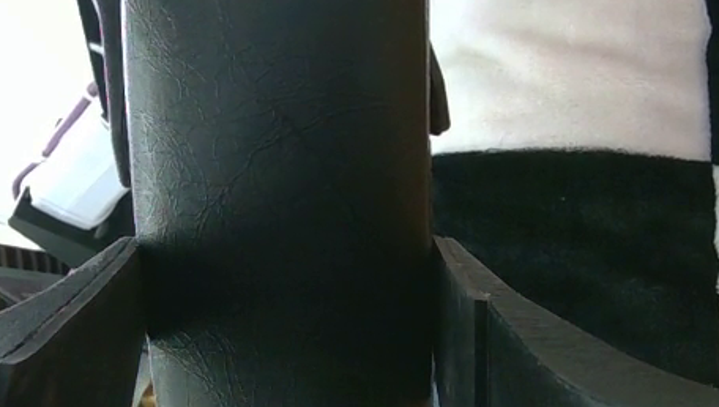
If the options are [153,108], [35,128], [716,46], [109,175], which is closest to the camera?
[153,108]

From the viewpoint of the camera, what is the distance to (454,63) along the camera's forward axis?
30.3 cm

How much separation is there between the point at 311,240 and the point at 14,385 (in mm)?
58

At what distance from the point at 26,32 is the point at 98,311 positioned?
0.850 metres

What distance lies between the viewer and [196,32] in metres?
0.120

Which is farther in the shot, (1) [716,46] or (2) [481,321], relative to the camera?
(1) [716,46]

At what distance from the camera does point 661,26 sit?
0.263 metres

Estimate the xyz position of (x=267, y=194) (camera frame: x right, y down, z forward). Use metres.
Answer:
(-0.017, -0.002, 0.122)

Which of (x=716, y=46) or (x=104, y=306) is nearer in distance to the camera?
(x=104, y=306)

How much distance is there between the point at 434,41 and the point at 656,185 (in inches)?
4.61

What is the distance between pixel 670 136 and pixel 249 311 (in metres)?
0.198

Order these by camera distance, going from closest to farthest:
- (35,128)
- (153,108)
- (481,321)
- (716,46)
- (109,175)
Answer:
(481,321) → (153,108) → (716,46) → (109,175) → (35,128)

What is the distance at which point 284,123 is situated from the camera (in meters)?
0.121

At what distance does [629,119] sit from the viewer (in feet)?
0.866

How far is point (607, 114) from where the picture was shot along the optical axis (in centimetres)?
26.6

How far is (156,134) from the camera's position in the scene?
4.99 inches

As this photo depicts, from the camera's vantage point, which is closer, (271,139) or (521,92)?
(271,139)

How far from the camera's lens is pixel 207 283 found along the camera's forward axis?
12.6 centimetres

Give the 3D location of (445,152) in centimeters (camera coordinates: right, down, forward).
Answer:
(3.8, -2.3, 30.5)

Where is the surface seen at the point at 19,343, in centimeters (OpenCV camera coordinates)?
(-4.3, 1.8, 8.5)

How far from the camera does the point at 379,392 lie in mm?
131

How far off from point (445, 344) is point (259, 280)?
0.121 ft

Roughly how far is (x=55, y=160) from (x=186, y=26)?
0.365m
